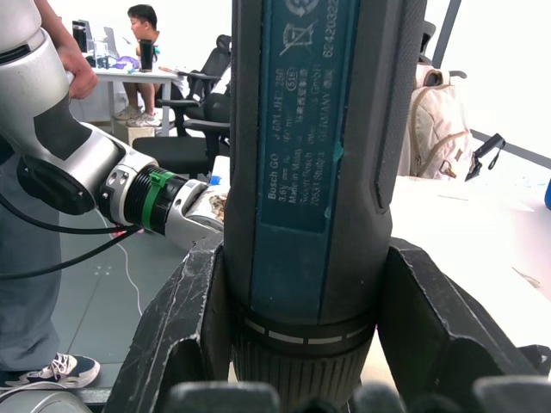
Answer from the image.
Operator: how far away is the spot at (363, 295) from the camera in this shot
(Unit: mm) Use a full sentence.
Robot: The spot at (363, 295) is at a depth of 73 mm.
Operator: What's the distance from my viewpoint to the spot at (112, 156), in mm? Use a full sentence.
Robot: From the viewpoint of this photo, the spot at (112, 156) is 290 mm away.
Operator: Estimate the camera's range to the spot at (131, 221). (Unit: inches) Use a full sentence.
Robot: The spot at (131, 221) sits 11.5 in from the camera.
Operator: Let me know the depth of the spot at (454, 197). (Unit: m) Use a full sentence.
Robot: The spot at (454, 197) appears at a camera distance of 0.663 m.
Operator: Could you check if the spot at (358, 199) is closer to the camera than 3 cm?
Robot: No
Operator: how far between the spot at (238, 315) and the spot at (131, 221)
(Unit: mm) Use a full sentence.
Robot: As the crow flies, the spot at (238, 315) to the spot at (131, 221) is 244 mm.
